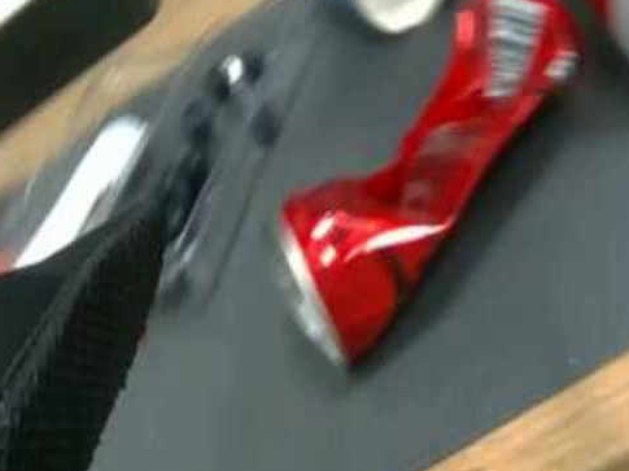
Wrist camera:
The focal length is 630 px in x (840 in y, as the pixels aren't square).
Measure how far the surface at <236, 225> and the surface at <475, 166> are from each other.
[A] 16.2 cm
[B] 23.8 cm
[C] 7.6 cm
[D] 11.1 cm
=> [A]
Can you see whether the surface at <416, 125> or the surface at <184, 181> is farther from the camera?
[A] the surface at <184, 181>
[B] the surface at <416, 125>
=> [A]
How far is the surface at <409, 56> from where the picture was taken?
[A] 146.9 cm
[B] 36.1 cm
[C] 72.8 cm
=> [B]
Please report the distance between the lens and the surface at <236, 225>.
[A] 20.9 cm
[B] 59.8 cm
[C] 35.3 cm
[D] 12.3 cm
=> [C]
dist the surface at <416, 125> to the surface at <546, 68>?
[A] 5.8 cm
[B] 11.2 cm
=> [A]
